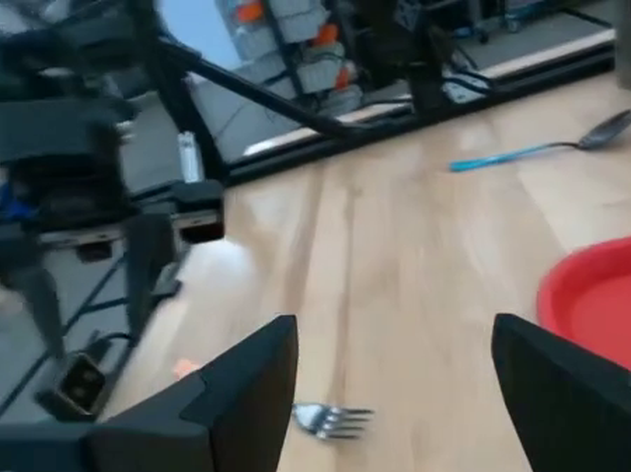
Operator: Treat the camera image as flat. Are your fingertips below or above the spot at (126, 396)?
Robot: above
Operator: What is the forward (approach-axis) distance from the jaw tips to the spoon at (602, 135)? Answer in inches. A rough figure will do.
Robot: 14
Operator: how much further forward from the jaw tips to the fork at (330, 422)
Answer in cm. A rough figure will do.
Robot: 15
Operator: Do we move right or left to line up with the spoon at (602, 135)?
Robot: right
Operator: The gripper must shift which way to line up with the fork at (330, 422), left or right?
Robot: left
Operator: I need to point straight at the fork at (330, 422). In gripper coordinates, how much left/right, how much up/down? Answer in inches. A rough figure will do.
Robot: left 1 / down 6
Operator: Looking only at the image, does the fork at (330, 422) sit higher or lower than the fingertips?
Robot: lower
